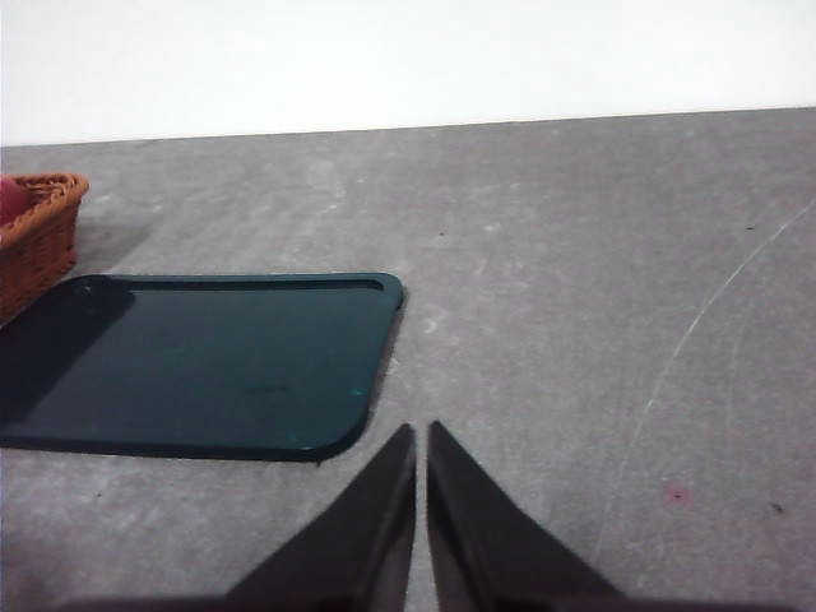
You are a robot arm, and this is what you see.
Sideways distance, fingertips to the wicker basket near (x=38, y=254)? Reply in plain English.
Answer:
To be in line with the wicker basket near (x=38, y=254), the fingertips should slide 28.1 centimeters left.
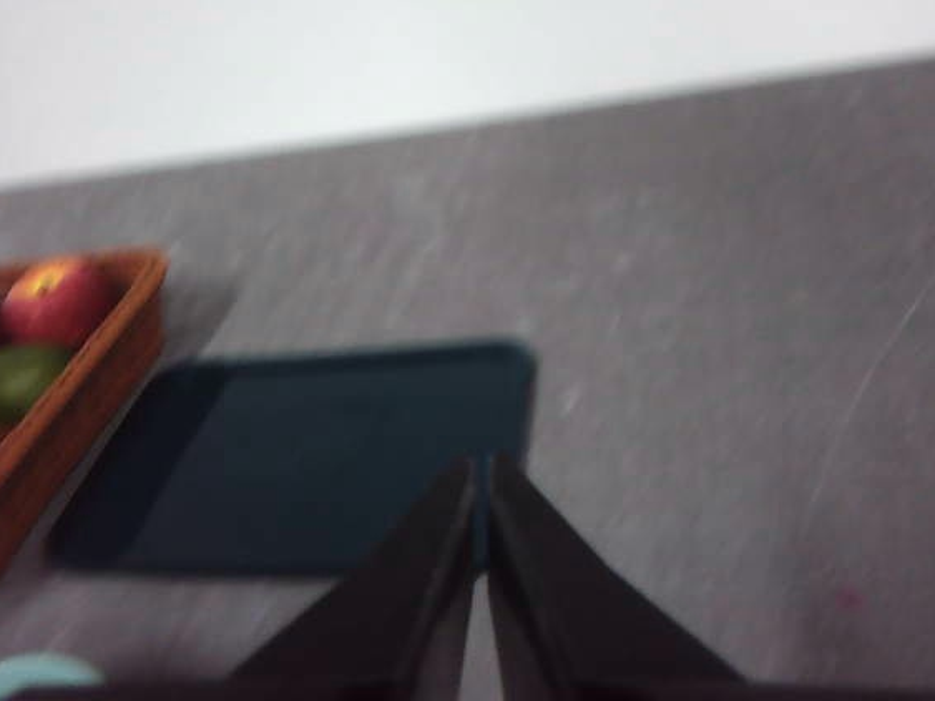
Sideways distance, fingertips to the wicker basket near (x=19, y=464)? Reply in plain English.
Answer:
To be in line with the wicker basket near (x=19, y=464), the fingertips should slide 25.2 centimeters left.
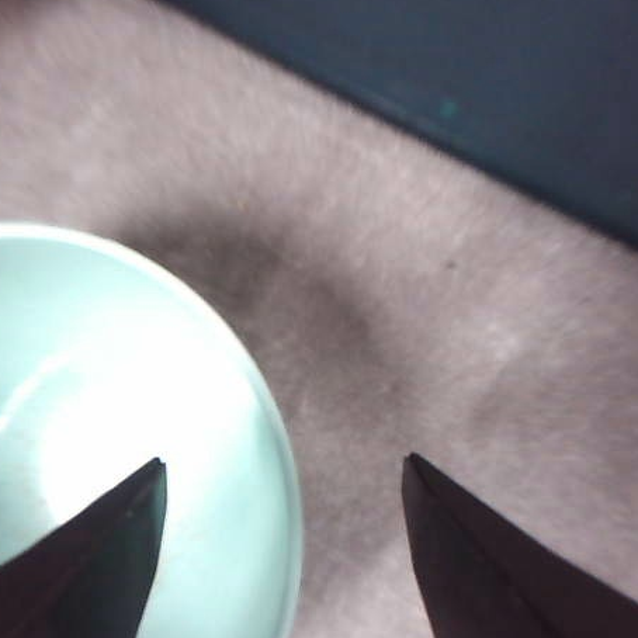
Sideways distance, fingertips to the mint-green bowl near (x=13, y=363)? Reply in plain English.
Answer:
To be in line with the mint-green bowl near (x=13, y=363), the fingertips should slide 7.2 centimeters left.
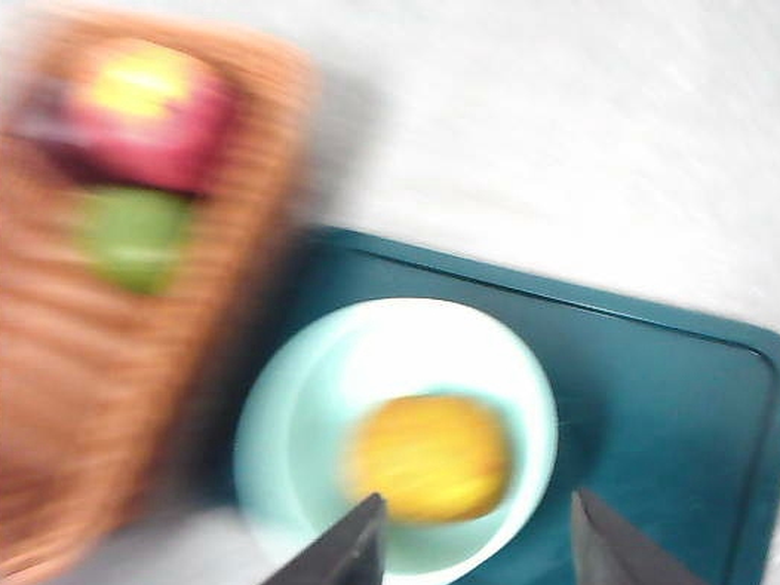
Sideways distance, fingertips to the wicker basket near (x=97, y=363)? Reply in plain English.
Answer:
To be in line with the wicker basket near (x=97, y=363), the fingertips should slide 20.9 centimeters left.
